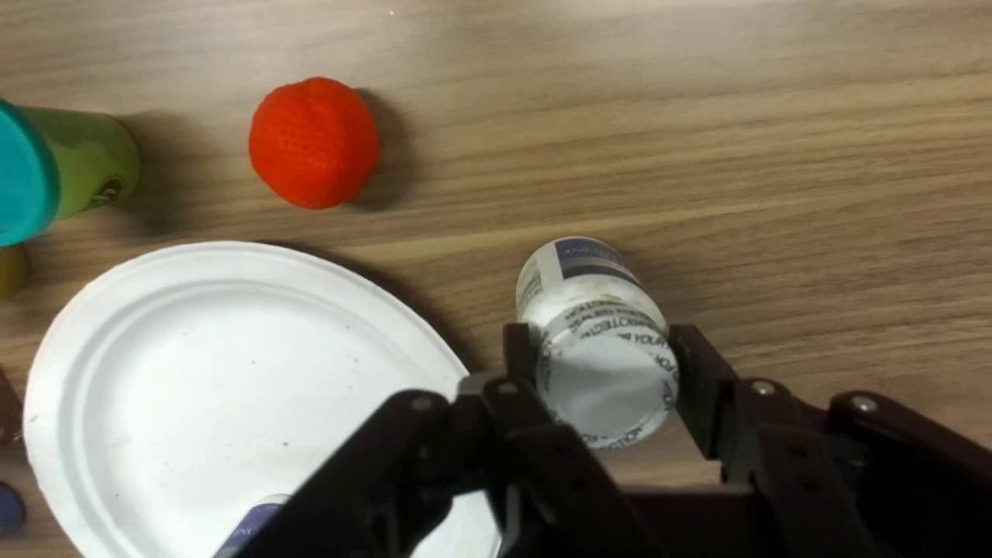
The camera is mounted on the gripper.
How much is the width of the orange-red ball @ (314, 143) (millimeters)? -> I'd say 44 mm.
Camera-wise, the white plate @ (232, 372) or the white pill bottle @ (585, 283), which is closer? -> It's the white pill bottle.
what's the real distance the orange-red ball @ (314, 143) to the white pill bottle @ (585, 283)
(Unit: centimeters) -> Roughly 9.8 cm.
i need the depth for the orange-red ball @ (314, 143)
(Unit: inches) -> About 7.2 in from the camera.
